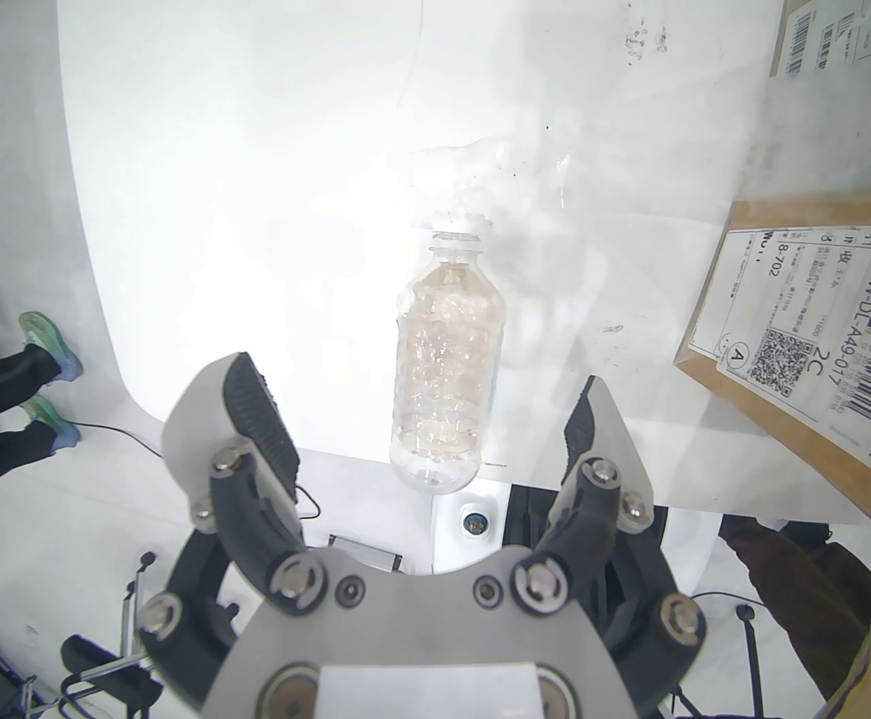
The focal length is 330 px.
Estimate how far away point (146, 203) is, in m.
0.241
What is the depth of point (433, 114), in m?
0.193
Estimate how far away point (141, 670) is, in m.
1.107
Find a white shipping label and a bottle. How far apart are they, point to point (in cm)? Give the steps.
White shipping label: at (772, 336), depth ≈ 15.4 cm
Bottle: at (452, 313), depth ≈ 18.1 cm
Offset in the image plane ≈ 16.3 cm
Depth offset = 18.1 − 15.4 = 2.7 cm
Total distance = √(offset in the image plane² + depth offset²) = √(16.3² + 2.7²) = 16.5 cm
